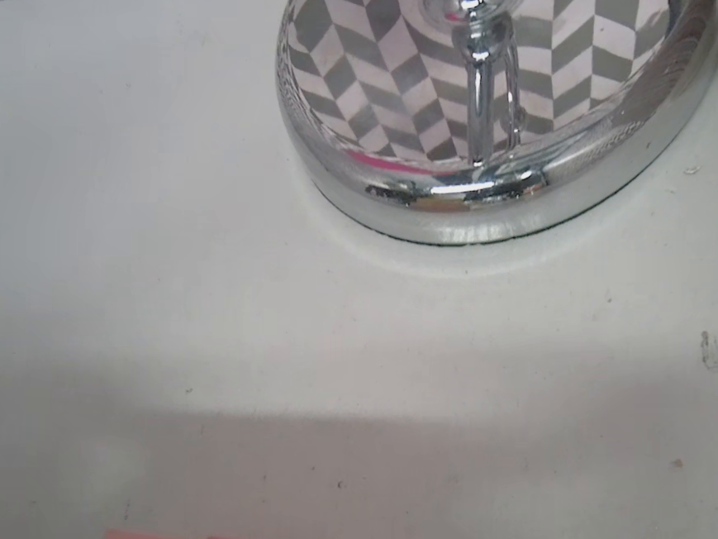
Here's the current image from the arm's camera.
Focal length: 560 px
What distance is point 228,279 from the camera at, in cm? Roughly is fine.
21 cm

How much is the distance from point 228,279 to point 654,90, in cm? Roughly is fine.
15 cm

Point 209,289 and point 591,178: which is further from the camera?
point 209,289

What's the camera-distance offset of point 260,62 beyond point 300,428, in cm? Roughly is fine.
10 cm

